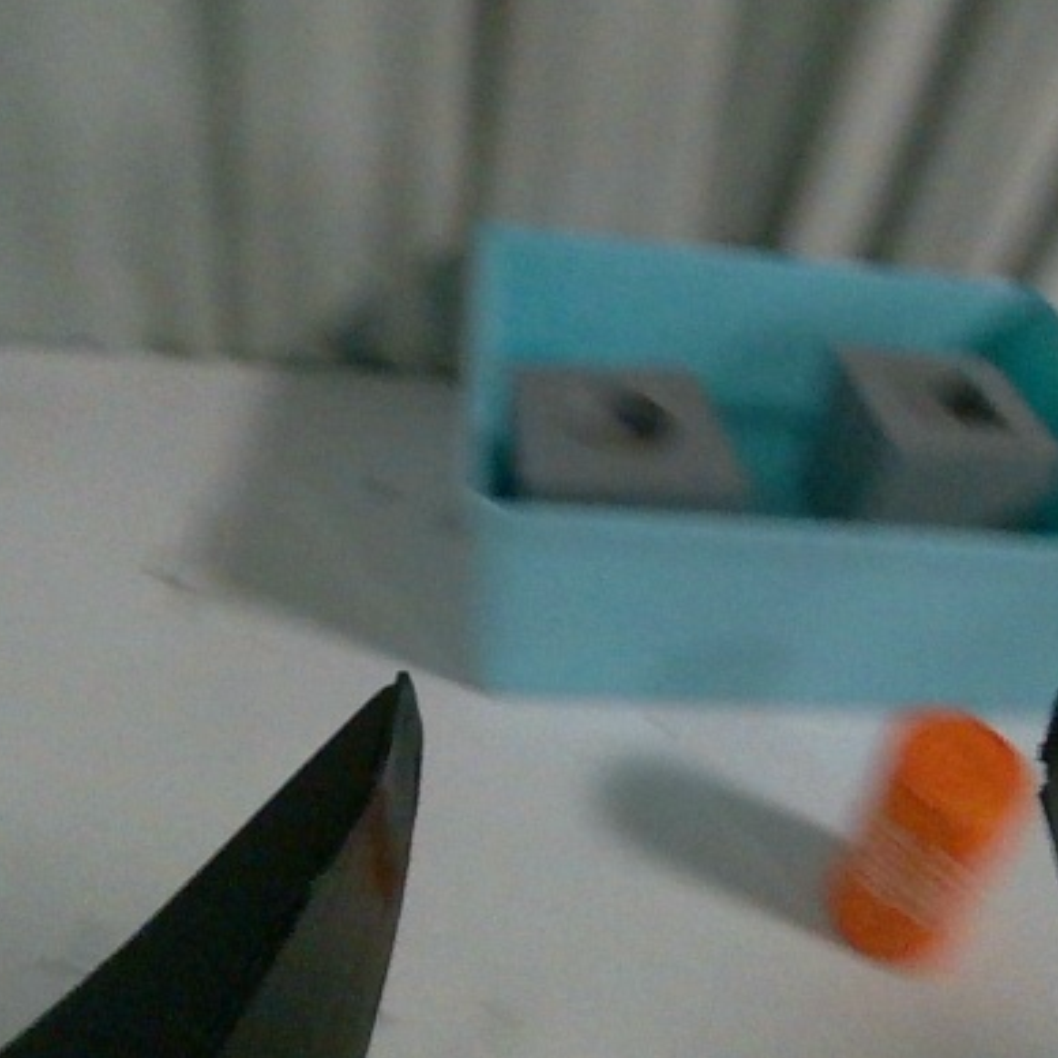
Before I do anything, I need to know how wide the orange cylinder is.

Roughly 4.1 cm

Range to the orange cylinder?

Roughly 31.8 cm

